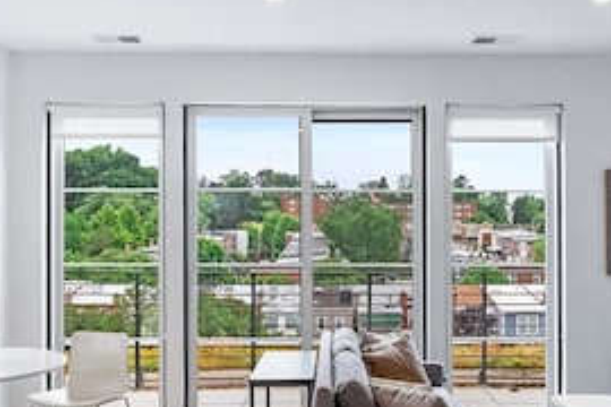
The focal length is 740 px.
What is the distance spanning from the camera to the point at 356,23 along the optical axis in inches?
180

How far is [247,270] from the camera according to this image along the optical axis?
5383 millimetres

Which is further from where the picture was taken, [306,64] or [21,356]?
[306,64]

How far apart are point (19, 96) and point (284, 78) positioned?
1854mm

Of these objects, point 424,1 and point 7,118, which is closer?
point 424,1

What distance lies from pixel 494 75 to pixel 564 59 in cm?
52

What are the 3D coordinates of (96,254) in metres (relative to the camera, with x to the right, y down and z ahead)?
(-1.50, 0.38, 5.41)

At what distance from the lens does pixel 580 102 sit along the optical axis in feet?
17.4

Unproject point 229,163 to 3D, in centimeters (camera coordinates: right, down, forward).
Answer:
(-54, -28, 545)

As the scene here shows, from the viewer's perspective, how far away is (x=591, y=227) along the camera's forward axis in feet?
17.2

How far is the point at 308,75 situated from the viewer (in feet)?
17.5

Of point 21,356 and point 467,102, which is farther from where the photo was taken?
point 467,102

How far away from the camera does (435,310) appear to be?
205 inches

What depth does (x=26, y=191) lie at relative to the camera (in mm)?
5281

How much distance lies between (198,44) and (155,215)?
1.25 metres

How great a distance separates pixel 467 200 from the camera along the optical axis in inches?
213

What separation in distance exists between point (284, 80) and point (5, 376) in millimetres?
2852

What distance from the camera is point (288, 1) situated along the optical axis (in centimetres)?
416

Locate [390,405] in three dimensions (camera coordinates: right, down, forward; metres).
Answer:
(0.34, 0.80, 2.88)

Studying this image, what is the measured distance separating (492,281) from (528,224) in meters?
0.50

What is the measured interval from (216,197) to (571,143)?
2.58m
